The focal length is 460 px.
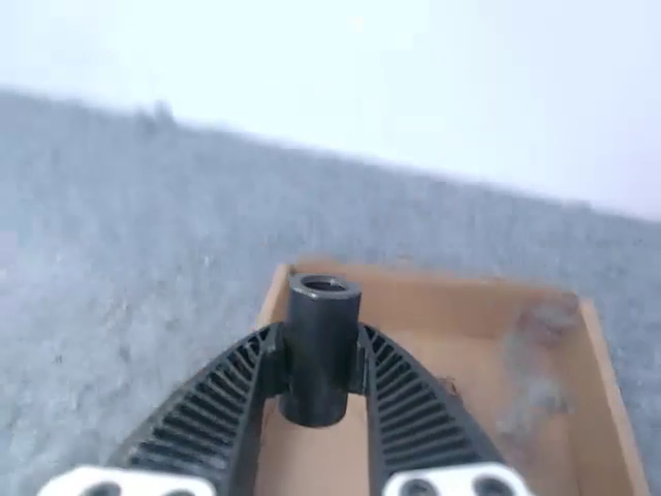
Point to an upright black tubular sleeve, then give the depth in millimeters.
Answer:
(320, 355), 114 millimeters

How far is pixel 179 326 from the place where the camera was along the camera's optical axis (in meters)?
0.273

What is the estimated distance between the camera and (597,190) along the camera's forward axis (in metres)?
0.341

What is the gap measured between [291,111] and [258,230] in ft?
0.398

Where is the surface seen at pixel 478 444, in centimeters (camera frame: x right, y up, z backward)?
(2.4, -3.4, -8.2)

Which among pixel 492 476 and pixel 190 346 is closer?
pixel 492 476

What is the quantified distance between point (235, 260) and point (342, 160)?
0.461 feet

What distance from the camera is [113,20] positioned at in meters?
0.401

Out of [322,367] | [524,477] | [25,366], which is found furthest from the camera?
[25,366]

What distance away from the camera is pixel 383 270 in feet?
0.809

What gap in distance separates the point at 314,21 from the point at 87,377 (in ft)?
0.898

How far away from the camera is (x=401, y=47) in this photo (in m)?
0.326

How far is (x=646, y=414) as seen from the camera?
0.224 m

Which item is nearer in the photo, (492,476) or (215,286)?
(492,476)

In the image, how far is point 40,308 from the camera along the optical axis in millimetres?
287

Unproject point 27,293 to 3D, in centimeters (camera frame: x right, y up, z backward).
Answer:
(-19.9, -2.9, -29.6)

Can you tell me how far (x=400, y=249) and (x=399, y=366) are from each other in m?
0.215

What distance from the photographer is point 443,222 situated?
1.102ft
